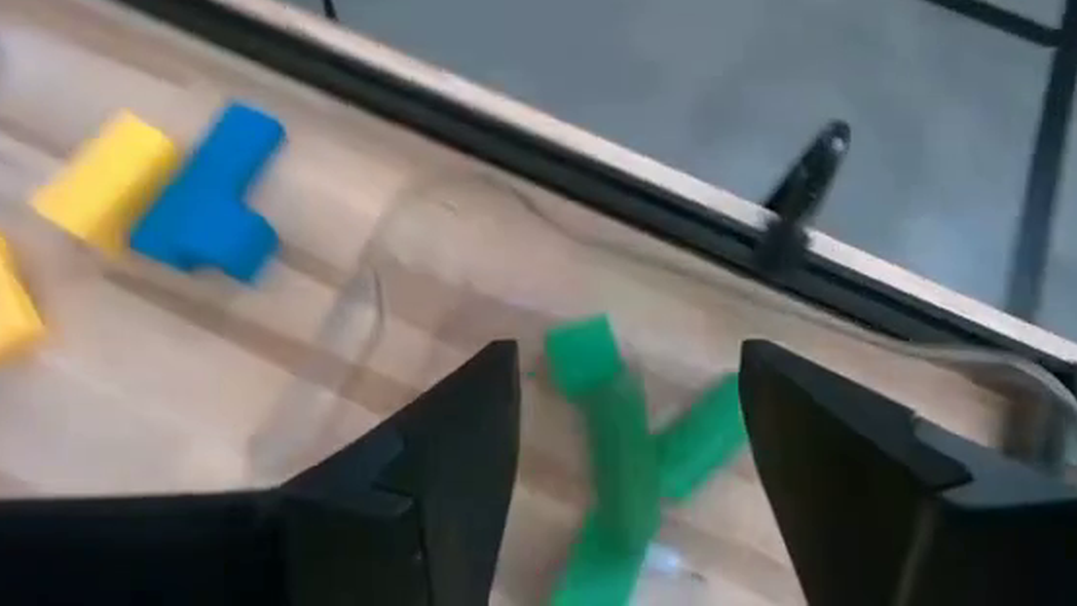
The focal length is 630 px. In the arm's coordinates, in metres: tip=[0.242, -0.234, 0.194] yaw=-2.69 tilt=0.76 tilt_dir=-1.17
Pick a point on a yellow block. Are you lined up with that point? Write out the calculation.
Yellow block: pixel (102, 193)
Where the gripper would land, going straight down: (583, 466)
Offset right in the picture ≈ -0.230 m
Offset up in the picture ≈ 0.118 m
Picture right, in the arm's axes = (cos(yaw), sin(yaw)) = (cos(-2.69), sin(-2.69)) = (-0.900, -0.436)
Picture up, in the arm's axes = (-sin(yaw), cos(yaw)) = (0.436, -0.900)
Move = offset right * picture right + offset up * picture up = -0.230 * (-0.900, -0.436) + 0.118 * (0.436, -0.900) = (0.258, -0.006) m
Goal = tip + move = (0.242, -0.234) + (0.258, -0.006) = (0.500, -0.240) m
Distance to move = sqrt(0.258^2 + (-0.006)^2) = 0.258 m
Lined up (within 0.02 m)? 0.258 >= 0.02, so no
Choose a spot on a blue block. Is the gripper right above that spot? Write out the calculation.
Blue block: pixel (201, 228)
Where the gripper would land, going straight down: (583, 466)
Offset right in the picture ≈ -0.181 m
Offset up in the picture ≈ 0.102 m
Picture right, in the arm's axes = (cos(yaw), sin(yaw)) = (cos(-2.69), sin(-2.69)) = (-0.900, -0.436)
Picture up, in the arm's axes = (-sin(yaw), cos(yaw)) = (0.436, -0.900)
Move = offset right * picture right + offset up * picture up = -0.181 * (-0.900, -0.436) + 0.102 * (0.436, -0.900) = (0.207, -0.013) m
Goal = tip + move = (0.242, -0.234) + (0.207, -0.013) = (0.449, -0.247) m
Distance to move = sqrt(0.207^2 + (-0.013)^2) = 0.207 m
Lined up (within 0.02 m)? 0.207 >= 0.02, so no
